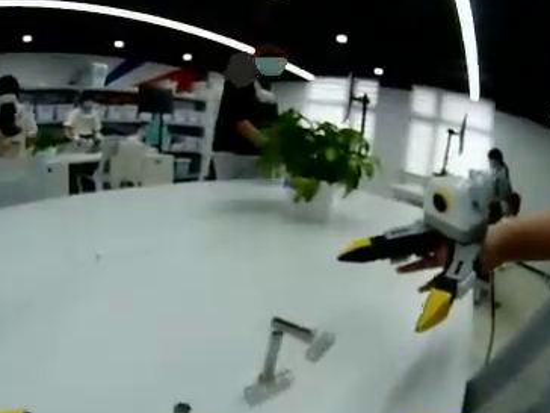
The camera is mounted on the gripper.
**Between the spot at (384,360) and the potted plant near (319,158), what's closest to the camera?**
The spot at (384,360).

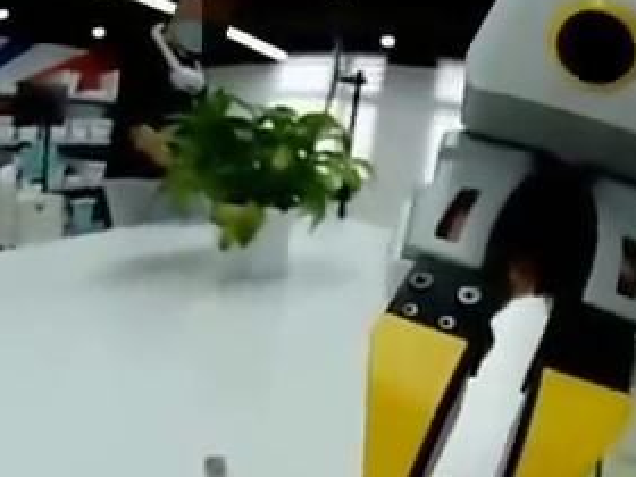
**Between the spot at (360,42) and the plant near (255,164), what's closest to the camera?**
The plant near (255,164).

